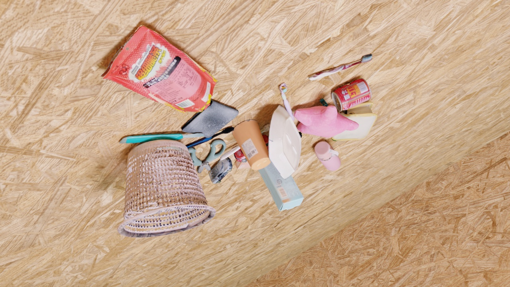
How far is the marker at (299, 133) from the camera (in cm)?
114.8
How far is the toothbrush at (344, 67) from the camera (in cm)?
94.5
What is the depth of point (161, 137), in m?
0.89
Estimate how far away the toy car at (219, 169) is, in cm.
112.8
